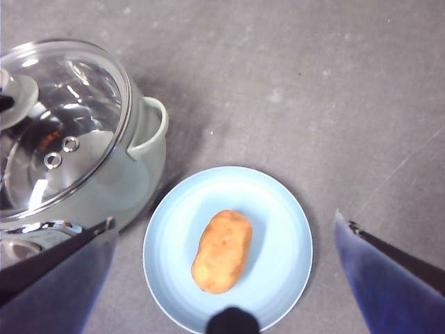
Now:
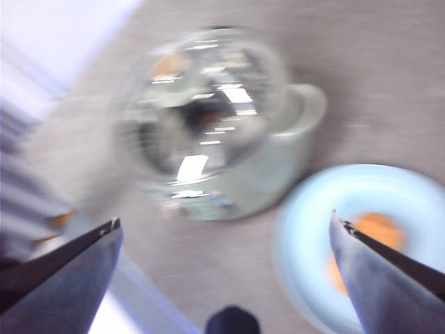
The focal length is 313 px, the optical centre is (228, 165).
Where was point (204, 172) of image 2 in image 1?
[43, 200]
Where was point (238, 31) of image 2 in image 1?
[73, 44]
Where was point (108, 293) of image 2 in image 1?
on the gripper
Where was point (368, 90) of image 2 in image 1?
[213, 101]
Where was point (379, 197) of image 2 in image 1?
[232, 197]
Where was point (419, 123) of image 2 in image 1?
[257, 127]
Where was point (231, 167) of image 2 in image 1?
[74, 190]
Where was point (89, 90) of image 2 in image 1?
out of view
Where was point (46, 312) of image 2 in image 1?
on the gripper
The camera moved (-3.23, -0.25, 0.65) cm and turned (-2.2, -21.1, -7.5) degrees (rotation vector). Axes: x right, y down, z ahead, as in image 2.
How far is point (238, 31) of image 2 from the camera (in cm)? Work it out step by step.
Same point in image 1: (73, 44)
Lens distortion: small
Without the rotation = (73, 44) rotated by (2.2, 21.1, 7.5) degrees = (214, 31)
Shift in x = 214 − 238 = -24 px
Pixels from centre = 214 − 228 = -14 px
Depth = (focal length × move right − pixels from centre × move ahead) / shift = (313 × (-3.23) − (-14) × 0.65) / (-24) = (-1010.99 − (-9.1)) / (-24) = -1001.89 / (-24) = 41.7 cm
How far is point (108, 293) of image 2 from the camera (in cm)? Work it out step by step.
Same point in image 1: it moves with the camera, so can't triangulate
Estimated depth ≈ 5.6 cm
